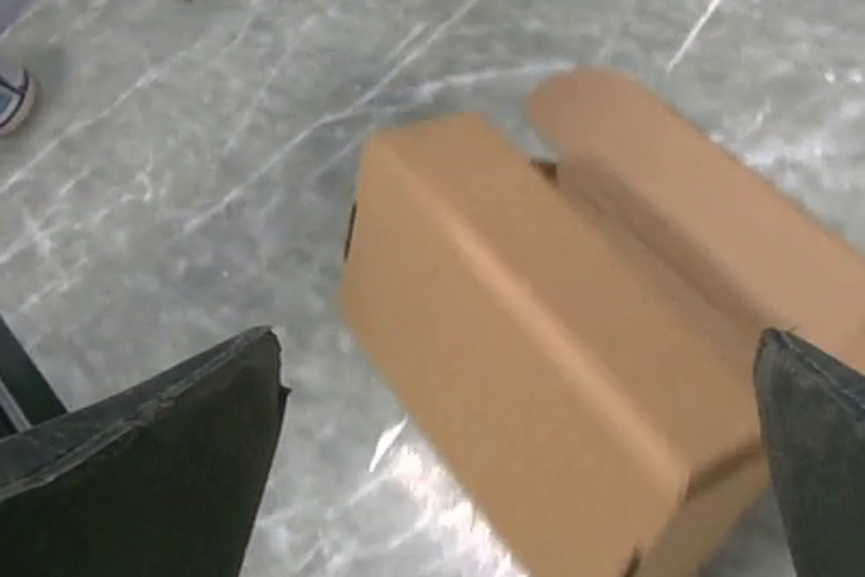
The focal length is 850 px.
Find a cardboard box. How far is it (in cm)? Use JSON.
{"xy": [565, 314], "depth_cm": 26.6}
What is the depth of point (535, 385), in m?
0.270
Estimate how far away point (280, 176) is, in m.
0.472
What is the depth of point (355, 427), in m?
0.394
